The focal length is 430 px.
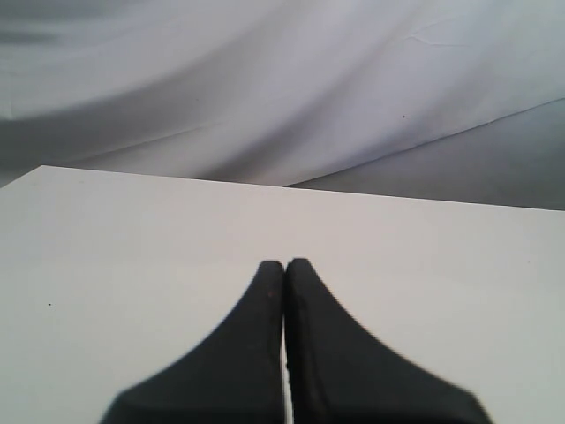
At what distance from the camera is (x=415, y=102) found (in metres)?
0.857

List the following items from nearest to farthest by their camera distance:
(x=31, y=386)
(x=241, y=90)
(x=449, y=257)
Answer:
(x=31, y=386) < (x=449, y=257) < (x=241, y=90)

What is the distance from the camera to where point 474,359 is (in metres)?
0.384

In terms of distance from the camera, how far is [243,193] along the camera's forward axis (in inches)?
26.97

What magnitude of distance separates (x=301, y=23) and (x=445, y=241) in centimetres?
49.2

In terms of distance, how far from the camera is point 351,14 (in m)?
0.808

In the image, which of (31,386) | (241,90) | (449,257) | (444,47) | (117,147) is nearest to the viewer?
(31,386)

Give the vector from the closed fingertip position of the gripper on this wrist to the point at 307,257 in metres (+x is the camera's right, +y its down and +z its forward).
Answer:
(0.030, 0.047, 0.403)

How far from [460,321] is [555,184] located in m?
0.621

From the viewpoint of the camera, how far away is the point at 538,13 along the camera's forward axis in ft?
2.528

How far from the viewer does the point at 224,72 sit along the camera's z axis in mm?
874

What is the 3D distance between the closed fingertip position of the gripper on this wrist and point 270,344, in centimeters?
4.6

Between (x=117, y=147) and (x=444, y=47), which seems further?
(x=117, y=147)

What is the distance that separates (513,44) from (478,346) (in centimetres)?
61.9

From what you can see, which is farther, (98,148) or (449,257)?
(98,148)

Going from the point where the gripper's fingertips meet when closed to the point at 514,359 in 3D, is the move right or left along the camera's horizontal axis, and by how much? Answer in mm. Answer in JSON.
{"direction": "right", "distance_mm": 203}

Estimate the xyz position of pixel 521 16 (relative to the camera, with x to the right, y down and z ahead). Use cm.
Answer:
(42.5, -31.1, 77.6)

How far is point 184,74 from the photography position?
88.6 centimetres

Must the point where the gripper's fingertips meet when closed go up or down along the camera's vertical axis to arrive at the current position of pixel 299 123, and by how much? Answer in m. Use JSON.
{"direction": "up", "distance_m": 0.175}

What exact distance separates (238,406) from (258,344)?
22mm

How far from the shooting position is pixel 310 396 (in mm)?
61

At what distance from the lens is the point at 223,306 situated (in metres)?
0.436

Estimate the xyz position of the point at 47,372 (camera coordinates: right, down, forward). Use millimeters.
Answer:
(-189, 146, 355)

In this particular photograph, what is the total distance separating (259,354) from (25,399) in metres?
0.347

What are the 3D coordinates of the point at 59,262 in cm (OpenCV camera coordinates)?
(-25.0, 8.0, 49.6)

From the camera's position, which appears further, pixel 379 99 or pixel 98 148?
pixel 98 148

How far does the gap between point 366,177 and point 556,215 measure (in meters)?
0.371
